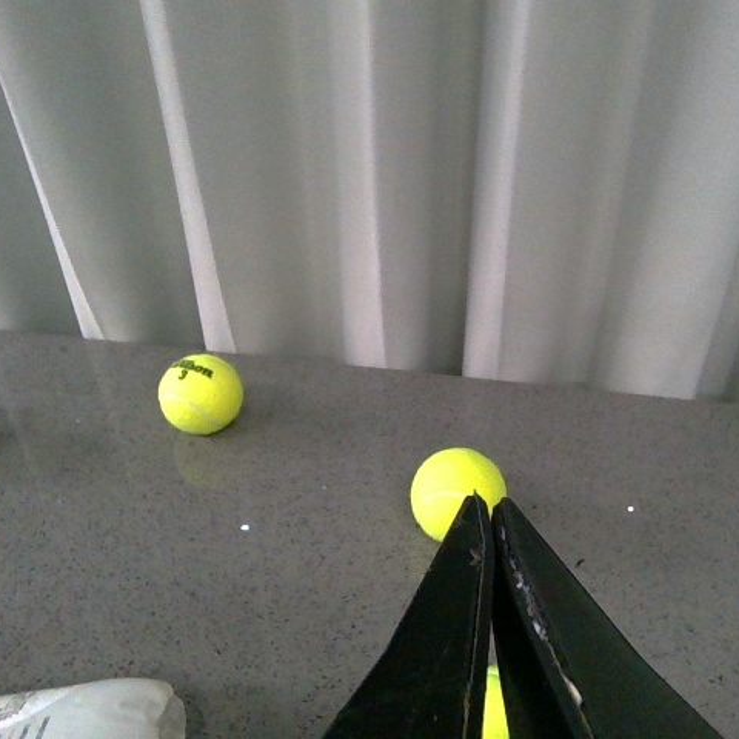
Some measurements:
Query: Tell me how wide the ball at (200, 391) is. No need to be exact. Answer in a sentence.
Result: The real width of the ball at (200, 391) is roughly 7 cm.
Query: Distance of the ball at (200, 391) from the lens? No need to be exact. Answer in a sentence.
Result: The distance between the lens and the ball at (200, 391) is 50 cm.
